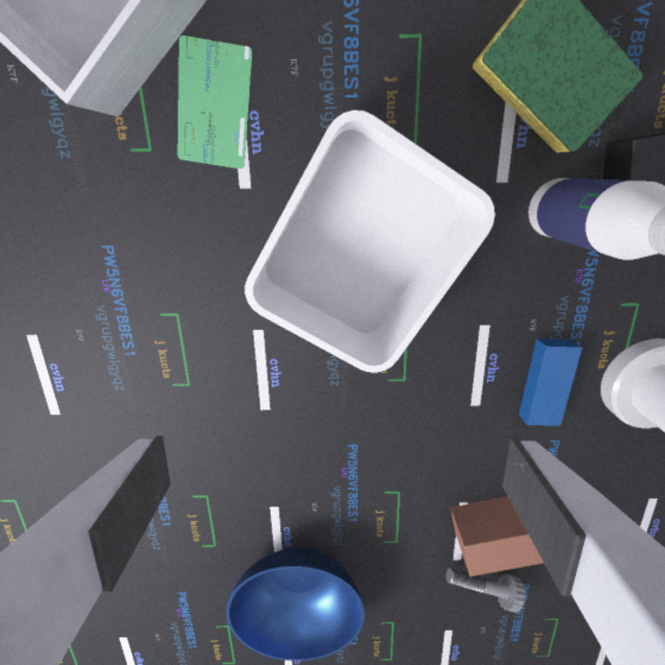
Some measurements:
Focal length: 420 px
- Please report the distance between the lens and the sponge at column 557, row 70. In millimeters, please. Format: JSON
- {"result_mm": 298}
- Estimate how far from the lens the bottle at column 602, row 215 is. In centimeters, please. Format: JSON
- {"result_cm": 26.3}
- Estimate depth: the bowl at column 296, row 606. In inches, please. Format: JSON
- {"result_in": 20.5}
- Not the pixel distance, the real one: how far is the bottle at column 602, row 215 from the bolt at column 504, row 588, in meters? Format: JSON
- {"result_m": 0.441}
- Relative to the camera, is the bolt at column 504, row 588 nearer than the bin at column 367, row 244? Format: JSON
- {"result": false}
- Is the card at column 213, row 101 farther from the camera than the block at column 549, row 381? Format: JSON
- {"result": false}
